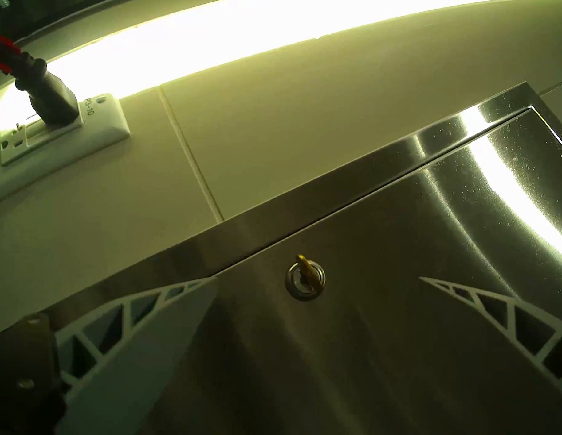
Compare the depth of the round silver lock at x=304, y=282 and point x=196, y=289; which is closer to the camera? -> Point x=196, y=289.
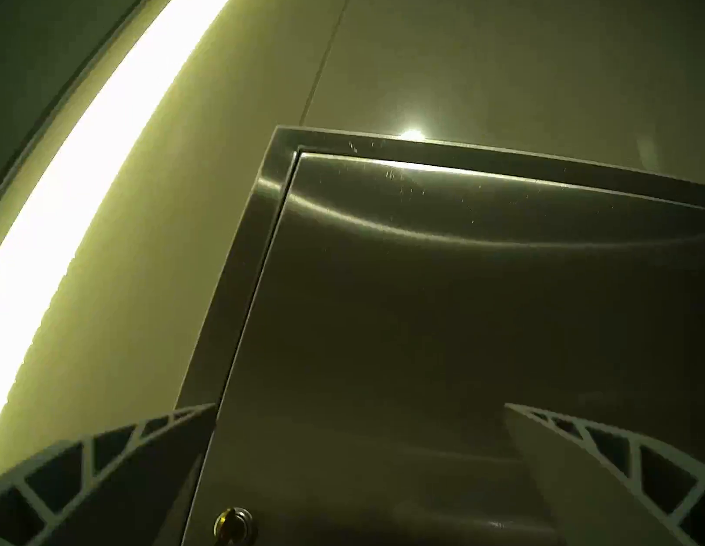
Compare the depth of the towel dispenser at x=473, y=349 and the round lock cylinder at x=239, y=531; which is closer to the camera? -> The round lock cylinder.
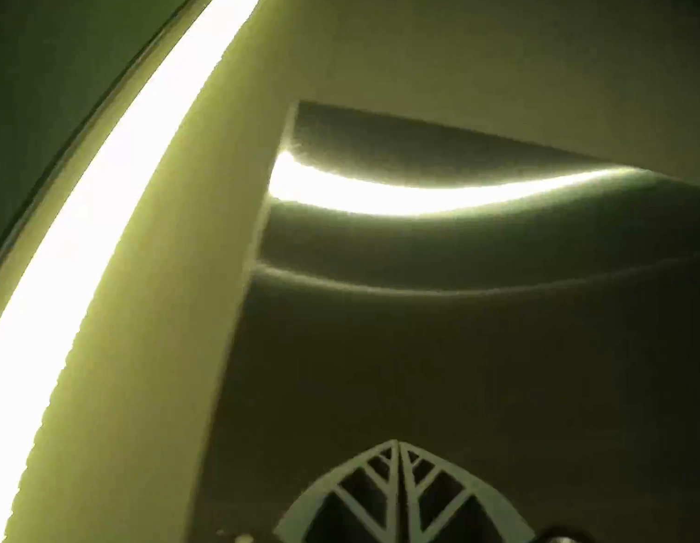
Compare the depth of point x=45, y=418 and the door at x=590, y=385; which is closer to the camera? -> The door at x=590, y=385.
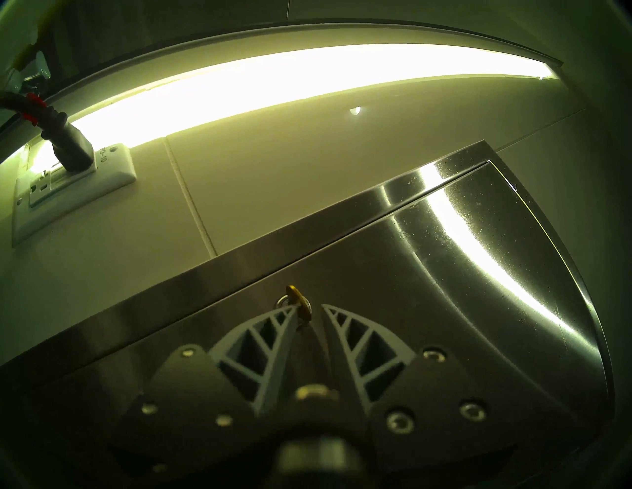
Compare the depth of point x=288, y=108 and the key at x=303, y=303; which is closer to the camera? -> The key at x=303, y=303.
